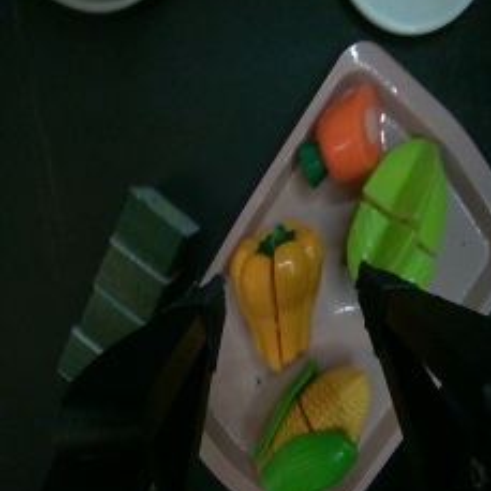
Input: If you kept only the pixel columns with index above width / 2, would the part of the tray near (x=485, y=247) still be visible?
Output: Yes
Input: Was the camera aimed too far left to have the white plate near (x=406, y=3) centred?
Output: Yes
Input: Would turning the camera right swing it toward or away from the tray near (x=485, y=247)?
Output: Toward
